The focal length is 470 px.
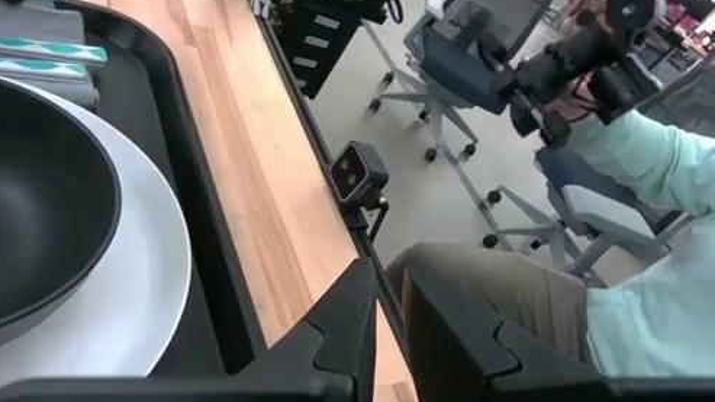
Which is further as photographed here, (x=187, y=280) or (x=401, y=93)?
(x=401, y=93)

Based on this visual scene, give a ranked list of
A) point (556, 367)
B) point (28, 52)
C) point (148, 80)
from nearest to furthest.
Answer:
1. point (556, 367)
2. point (28, 52)
3. point (148, 80)

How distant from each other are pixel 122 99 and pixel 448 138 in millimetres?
2684

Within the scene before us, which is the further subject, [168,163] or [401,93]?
[401,93]

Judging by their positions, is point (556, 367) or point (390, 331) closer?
point (556, 367)

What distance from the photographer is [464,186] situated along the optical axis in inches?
105.02

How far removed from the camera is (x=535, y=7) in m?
2.580

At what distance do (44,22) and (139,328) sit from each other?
0.967ft

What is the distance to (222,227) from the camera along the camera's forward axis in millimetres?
359

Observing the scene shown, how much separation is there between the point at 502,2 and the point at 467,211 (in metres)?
1.213

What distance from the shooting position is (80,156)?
0.881ft

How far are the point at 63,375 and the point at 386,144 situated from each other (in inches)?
91.66

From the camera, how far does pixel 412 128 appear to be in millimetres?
2792

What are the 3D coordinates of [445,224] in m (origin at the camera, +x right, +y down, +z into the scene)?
(0.432, 0.114, 2.319)

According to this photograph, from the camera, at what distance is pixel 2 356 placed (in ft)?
0.773

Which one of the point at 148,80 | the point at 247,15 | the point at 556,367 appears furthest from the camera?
the point at 247,15

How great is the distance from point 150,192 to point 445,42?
2725 millimetres

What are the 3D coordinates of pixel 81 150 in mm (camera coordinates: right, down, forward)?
(-159, -29, 266)

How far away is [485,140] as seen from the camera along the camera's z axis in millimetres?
3243

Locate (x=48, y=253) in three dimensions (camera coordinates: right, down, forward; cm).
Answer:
(-19.0, 3.2, 28.2)

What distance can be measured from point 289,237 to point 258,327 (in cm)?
9.4

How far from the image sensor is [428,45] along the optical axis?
2.621m

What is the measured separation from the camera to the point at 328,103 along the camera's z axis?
2481mm
